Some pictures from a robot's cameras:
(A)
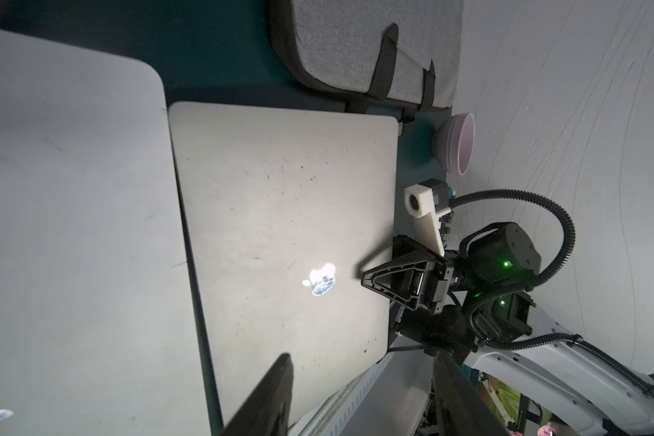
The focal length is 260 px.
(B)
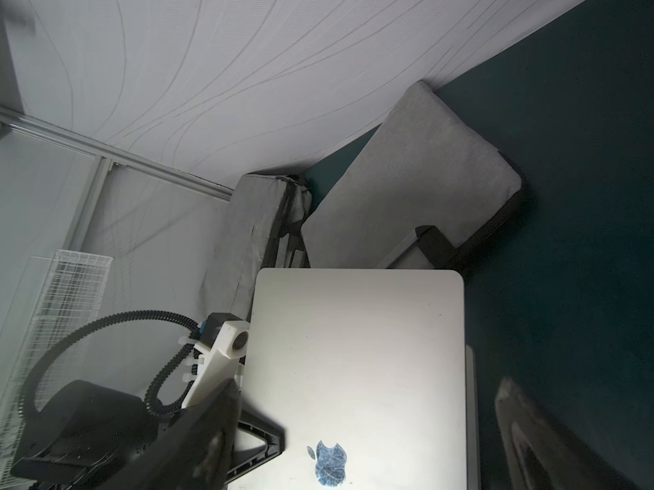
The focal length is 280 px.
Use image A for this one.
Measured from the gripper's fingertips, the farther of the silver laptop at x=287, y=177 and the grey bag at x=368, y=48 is the grey bag.
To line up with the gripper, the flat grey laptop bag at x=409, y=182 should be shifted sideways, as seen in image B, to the left.
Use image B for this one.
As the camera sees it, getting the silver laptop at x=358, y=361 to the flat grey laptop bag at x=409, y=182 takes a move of 7.9 centimeters to the right, 17.9 centimeters up and 21.2 centimeters forward.
